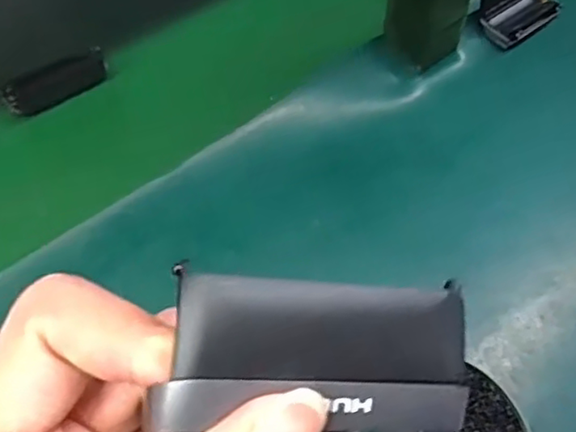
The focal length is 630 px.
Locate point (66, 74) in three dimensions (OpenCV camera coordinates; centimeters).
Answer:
(-15.9, -10.3, 46.9)

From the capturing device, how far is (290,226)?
1.338ft

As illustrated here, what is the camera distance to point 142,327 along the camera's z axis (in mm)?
135

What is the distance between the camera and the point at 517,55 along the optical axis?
0.496 meters

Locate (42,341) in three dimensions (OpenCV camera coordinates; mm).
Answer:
(-50, 26, 133)

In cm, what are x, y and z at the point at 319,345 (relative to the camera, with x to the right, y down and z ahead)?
(0.7, 2.9, 13.9)

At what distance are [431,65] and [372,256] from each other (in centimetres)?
16.9

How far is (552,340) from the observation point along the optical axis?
1.233 ft

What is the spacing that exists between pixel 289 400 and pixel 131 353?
3.4 cm

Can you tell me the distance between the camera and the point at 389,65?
47.7 centimetres

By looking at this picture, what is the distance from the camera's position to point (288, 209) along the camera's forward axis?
0.414 meters

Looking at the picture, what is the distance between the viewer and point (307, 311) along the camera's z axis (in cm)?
13.9

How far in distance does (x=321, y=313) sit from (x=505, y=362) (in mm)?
265

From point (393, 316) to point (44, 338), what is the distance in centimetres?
7.4

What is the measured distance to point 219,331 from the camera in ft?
0.436

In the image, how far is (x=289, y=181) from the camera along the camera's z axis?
42.3cm

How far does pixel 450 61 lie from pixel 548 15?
3.93 inches
